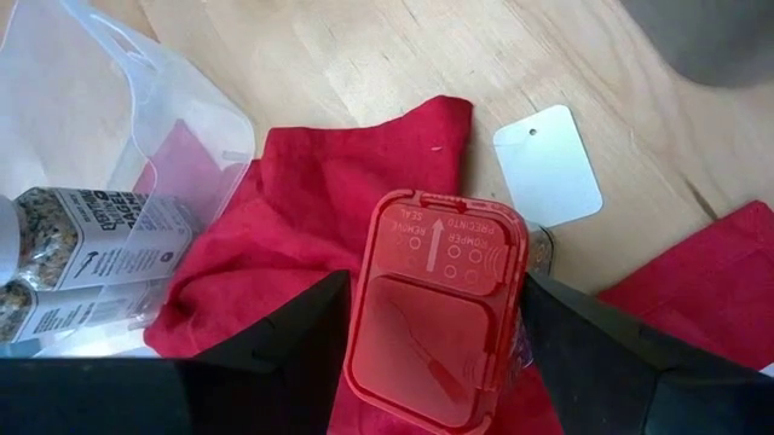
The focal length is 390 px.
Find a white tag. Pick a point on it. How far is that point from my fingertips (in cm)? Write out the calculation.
Where the fingertips would meet: at (426, 290), depth ≈ 11.0 cm
White tag: at (547, 163), depth ≈ 17.5 cm
Forward = object depth - fingertip depth = 17.5 - 11.0 = 6.5 cm
Right of the fingertips ≈ 6.0 cm
Down from the fingertips ≈ -4.5 cm
Straight-line distance = √(forward² + right² + down²) = √(6.5² + 6.0² + (-4.5)²) = 9.9 cm
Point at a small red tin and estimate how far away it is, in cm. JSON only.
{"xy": [438, 307], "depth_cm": 10.4}
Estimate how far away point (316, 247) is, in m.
0.203
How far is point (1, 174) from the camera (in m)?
0.407
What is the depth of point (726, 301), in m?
0.143
